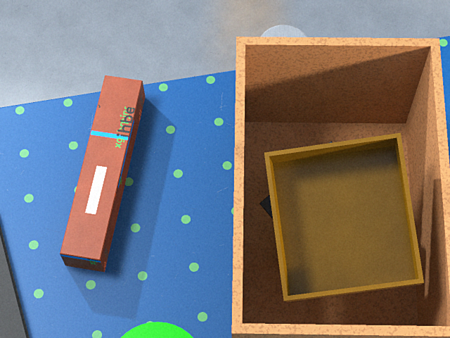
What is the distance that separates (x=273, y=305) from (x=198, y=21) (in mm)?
1151

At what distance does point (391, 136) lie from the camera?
3.039 feet

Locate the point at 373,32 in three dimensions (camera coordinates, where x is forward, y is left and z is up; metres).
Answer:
(2.102, -0.306, 0.283)

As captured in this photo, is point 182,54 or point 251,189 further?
point 182,54

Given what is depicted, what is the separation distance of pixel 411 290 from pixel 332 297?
0.083m

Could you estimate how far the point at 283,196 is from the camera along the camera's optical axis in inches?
38.30

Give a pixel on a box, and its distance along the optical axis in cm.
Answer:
(103, 174), 108.9 cm

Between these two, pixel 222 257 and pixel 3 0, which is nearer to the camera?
pixel 222 257

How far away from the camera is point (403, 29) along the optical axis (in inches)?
82.81

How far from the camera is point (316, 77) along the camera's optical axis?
105.9 cm

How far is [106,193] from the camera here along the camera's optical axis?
3.543 feet

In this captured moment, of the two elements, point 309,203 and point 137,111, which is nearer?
point 309,203

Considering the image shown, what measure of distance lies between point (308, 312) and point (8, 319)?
1.020ft

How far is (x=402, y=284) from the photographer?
0.905 metres

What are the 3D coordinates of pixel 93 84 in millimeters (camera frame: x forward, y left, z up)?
(2060, 267, 172)

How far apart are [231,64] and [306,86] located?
1009mm

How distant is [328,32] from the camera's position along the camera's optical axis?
2103 millimetres

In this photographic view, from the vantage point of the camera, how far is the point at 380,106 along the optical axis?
1.114 meters
